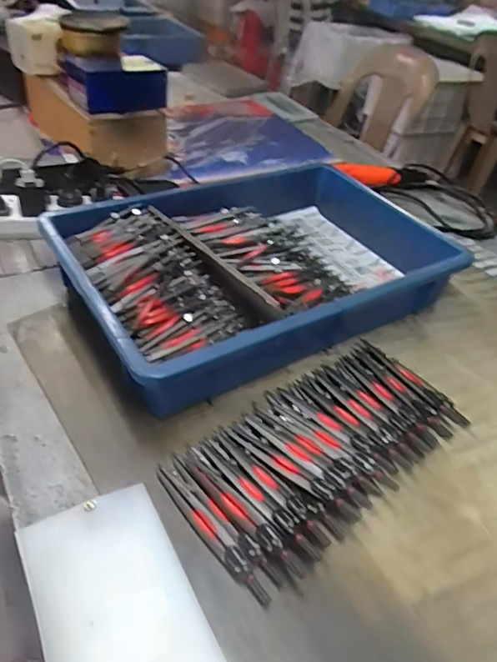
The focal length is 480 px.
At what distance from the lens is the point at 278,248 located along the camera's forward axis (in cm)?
54.4

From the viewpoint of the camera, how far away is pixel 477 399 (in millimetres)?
493

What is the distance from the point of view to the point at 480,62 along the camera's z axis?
1867 mm

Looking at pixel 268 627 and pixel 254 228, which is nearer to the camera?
pixel 268 627

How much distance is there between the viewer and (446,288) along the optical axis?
2.037 feet

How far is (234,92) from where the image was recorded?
1.155m

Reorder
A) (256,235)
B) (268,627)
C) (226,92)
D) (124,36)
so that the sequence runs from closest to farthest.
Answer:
(268,627) < (256,235) < (124,36) < (226,92)

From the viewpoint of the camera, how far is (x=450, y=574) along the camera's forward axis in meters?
0.355

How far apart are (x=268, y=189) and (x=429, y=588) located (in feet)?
1.708

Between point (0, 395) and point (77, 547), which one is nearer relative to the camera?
point (77, 547)

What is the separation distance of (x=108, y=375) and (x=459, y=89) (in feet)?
7.095

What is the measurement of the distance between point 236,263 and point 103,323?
0.607 ft

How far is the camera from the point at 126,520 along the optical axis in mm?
346

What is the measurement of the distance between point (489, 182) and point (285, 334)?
2061 millimetres

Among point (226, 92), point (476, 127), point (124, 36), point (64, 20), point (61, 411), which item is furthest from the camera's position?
point (476, 127)

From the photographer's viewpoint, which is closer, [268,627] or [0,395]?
[268,627]

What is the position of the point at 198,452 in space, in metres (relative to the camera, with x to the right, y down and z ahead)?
(-0.041, 0.099, 0.390)

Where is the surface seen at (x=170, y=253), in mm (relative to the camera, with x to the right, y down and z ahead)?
(-81, -81, 497)

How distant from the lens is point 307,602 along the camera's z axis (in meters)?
0.325

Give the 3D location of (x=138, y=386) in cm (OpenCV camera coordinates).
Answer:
(-8.9, 4.5, 38.3)

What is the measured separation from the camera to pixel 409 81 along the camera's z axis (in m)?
1.251

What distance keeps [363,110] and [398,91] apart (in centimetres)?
130.9

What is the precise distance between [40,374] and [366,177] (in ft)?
2.060
